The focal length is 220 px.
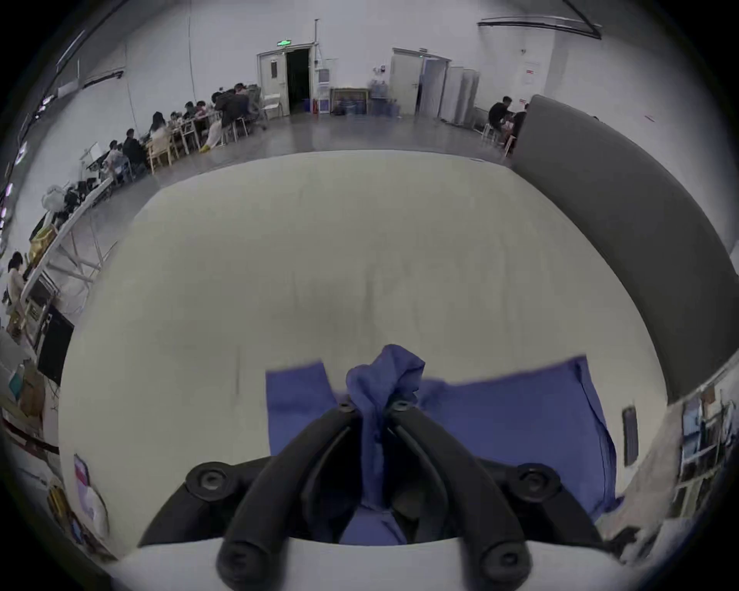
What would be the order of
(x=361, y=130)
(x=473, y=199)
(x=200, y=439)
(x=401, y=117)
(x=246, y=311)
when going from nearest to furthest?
(x=200, y=439) → (x=246, y=311) → (x=473, y=199) → (x=361, y=130) → (x=401, y=117)

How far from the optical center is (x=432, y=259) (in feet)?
1.432

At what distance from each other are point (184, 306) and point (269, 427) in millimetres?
297

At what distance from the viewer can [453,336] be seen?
33.6 centimetres

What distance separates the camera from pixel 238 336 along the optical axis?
12.29 inches

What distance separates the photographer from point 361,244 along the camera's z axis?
1.481 ft

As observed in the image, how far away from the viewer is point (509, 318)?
1.181 ft

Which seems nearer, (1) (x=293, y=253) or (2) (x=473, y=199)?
(1) (x=293, y=253)

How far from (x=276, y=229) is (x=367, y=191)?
29.1 centimetres

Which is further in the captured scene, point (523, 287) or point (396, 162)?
point (396, 162)

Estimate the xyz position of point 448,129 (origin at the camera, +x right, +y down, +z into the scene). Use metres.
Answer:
(1.907, -4.015, 4.062)

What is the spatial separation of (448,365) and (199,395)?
387mm

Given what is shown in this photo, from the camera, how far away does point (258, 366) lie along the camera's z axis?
28.8 centimetres

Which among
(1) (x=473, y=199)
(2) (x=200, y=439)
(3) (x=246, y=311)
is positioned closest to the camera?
(2) (x=200, y=439)

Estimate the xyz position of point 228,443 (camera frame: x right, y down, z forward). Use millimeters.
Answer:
(-193, 203, 215)

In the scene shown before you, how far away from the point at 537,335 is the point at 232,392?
534 millimetres

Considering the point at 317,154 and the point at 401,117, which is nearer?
the point at 317,154

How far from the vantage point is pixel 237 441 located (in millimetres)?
219

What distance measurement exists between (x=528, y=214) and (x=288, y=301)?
819 millimetres

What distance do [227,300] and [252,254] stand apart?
0.123m

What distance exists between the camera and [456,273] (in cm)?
41.8

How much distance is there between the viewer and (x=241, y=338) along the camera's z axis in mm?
310

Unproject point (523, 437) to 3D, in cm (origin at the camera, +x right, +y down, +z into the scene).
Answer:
(23.4, 21.5, 23.3)
